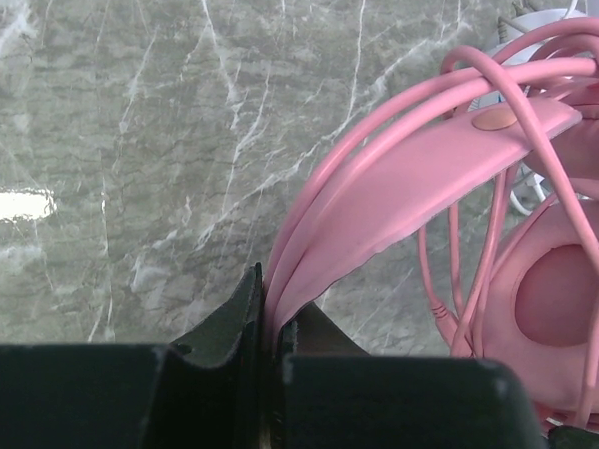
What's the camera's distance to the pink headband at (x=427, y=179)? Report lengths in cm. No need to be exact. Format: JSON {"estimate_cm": 10}
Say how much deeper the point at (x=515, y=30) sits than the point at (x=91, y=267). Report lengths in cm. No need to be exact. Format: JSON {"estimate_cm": 10}
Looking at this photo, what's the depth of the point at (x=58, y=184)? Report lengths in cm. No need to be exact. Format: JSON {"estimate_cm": 23}
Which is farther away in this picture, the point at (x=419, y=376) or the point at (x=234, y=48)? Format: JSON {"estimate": "point at (x=234, y=48)"}
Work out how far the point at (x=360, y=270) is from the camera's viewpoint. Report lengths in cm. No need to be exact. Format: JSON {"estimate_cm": 34}
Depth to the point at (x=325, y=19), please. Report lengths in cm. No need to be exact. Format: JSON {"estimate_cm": 33}
